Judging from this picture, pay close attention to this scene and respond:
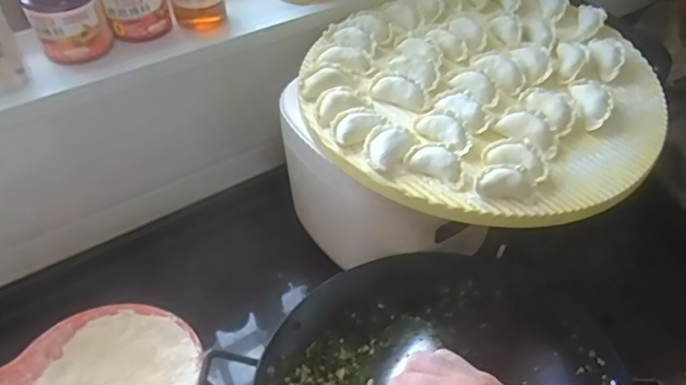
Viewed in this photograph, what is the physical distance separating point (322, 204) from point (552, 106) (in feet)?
0.878

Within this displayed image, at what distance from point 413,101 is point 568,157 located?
0.170 m

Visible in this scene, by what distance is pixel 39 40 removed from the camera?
0.653 m

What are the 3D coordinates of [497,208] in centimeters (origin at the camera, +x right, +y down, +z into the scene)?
(14.2, 1.5, 51.3)

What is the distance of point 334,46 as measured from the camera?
0.670 m

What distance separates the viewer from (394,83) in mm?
621

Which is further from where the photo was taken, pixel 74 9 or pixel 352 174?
pixel 74 9

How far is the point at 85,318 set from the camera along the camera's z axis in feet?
2.048

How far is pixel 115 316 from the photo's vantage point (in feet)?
2.047

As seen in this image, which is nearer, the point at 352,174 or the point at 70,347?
the point at 352,174

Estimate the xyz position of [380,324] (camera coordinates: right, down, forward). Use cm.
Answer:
(4.4, 14.8, 63.1)

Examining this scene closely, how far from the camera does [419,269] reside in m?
0.631

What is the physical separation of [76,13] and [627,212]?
25.81 inches

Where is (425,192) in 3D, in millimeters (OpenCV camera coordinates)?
(78, 1, 532)

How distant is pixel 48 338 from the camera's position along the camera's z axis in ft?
2.019

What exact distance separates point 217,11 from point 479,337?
0.480 m

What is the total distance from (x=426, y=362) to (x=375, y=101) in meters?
0.360

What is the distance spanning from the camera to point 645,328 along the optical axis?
71.4cm

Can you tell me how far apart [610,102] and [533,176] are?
0.147 meters

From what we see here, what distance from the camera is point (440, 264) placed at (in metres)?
0.627
